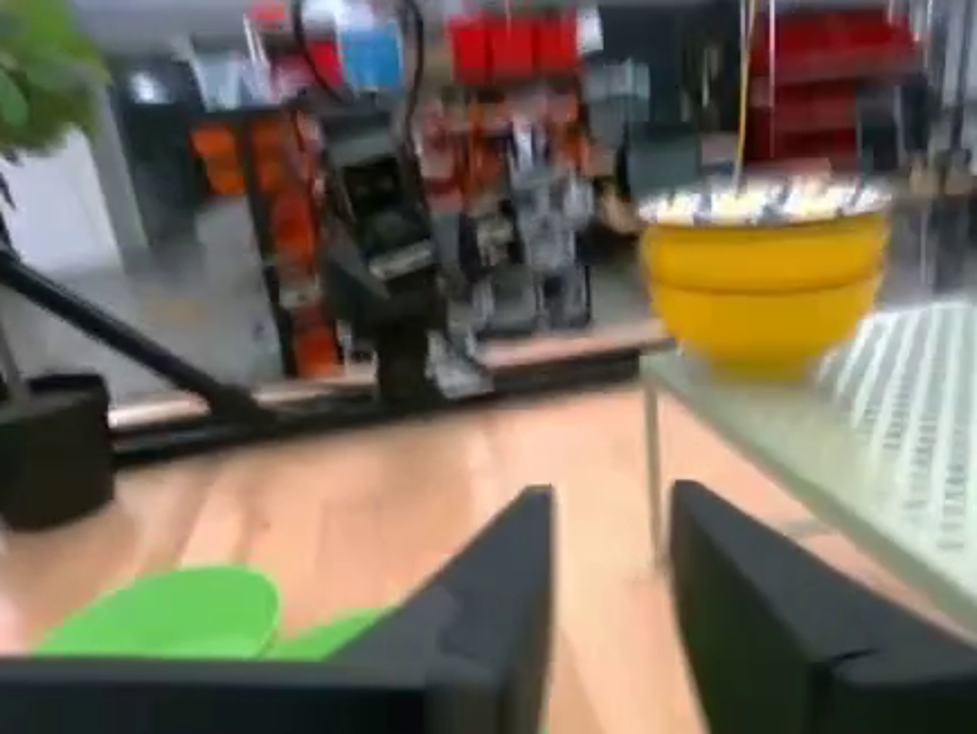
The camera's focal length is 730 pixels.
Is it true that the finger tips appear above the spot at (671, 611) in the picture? yes
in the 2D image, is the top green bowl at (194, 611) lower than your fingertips yes
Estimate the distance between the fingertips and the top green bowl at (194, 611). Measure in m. 0.381
